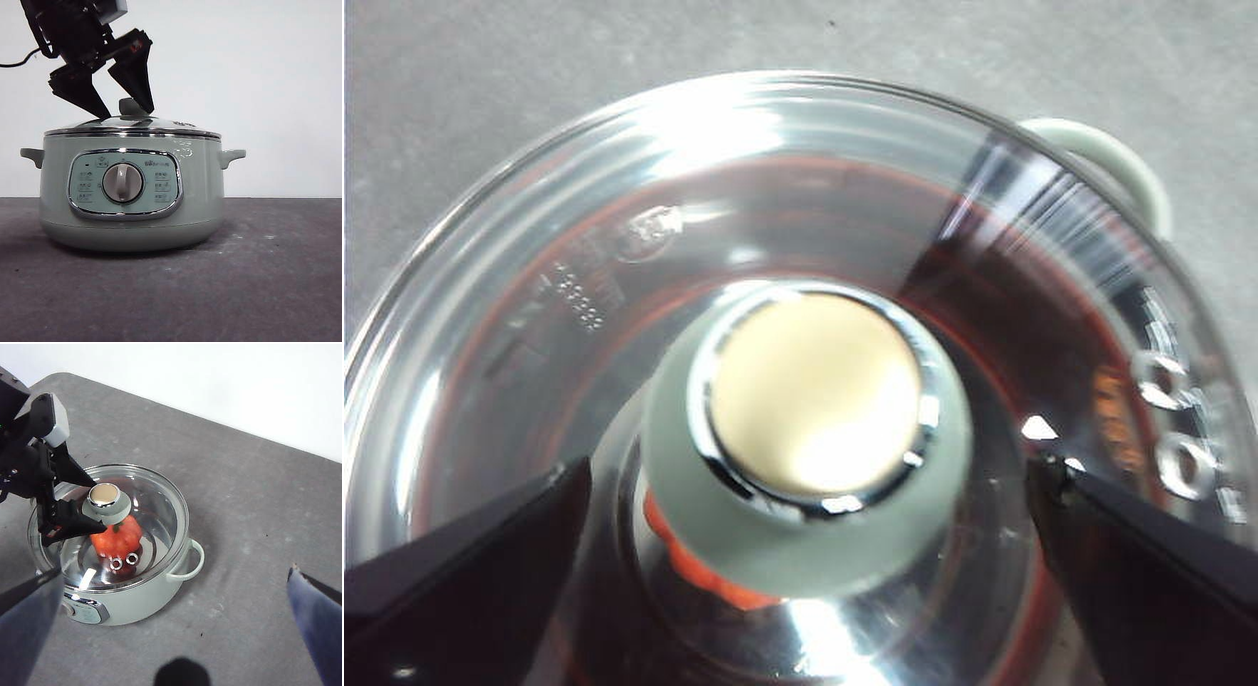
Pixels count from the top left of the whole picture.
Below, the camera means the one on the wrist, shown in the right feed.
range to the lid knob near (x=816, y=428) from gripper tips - 17 mm
